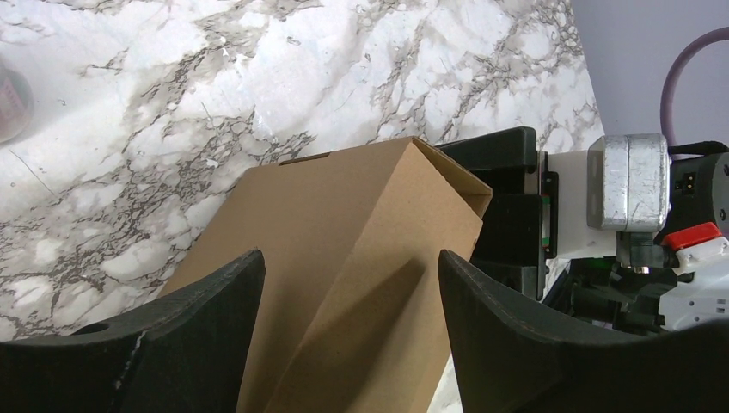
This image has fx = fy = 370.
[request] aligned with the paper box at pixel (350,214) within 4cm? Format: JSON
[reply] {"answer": true}
